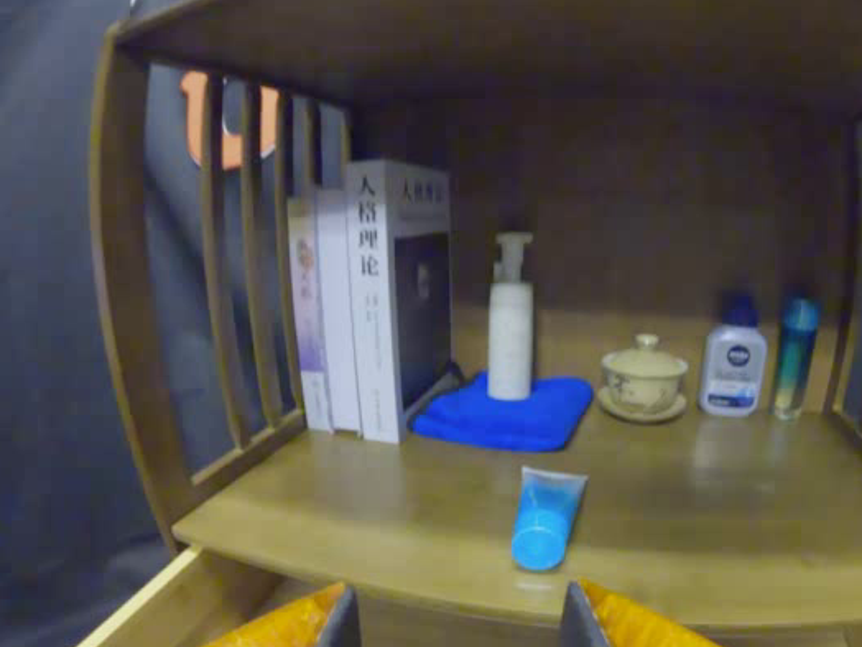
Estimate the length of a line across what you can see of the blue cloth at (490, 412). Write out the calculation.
Actual size ≈ 14.5 cm
Endpoints: (420, 410), (581, 415)
Size in the image = sqrt((581 - 420)^2 + (415 - 410)^2) = 161 px
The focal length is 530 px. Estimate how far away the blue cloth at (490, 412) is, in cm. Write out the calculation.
Depth = focal length * actual size / size in the image = 530 * 14.5 / 161 = 47.7 cm
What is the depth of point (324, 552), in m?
0.297
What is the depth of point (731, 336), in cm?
46.6
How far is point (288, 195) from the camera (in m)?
0.412
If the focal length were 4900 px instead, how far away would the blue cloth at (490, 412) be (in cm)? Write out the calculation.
Depth = focal length * actual size / size in the image = 4900 * 14.5 / 161 = 441.3 cm
